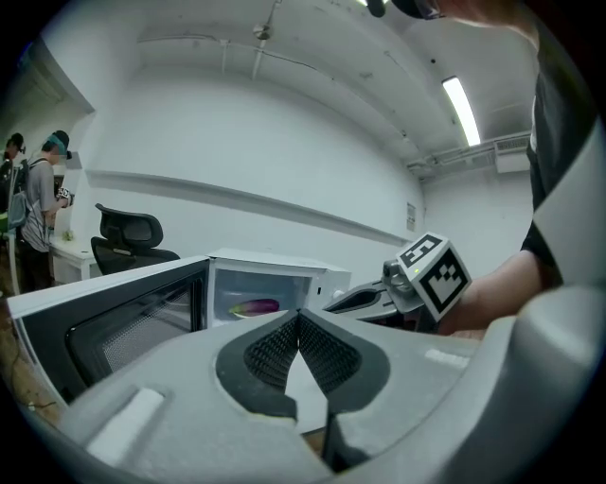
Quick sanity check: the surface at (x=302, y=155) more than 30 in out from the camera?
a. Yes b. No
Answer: a
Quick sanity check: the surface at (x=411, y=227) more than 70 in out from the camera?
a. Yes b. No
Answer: a
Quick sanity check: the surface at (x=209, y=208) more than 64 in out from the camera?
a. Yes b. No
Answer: b
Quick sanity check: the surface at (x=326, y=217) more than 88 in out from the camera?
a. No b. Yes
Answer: a
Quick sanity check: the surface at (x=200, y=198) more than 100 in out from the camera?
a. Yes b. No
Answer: b
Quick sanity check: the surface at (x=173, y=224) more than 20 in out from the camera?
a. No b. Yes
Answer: b
